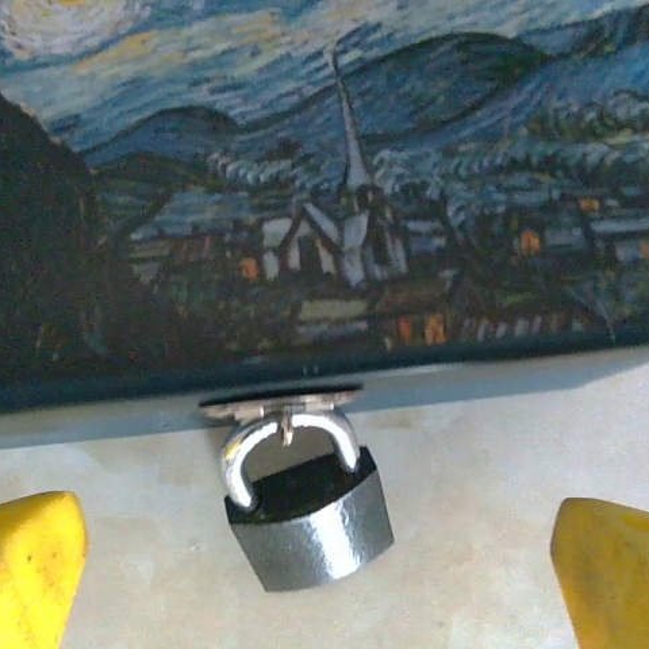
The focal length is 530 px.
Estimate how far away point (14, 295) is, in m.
0.066
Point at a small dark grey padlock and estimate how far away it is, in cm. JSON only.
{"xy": [310, 523], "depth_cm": 10.4}
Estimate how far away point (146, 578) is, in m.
0.126
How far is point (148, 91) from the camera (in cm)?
7.3
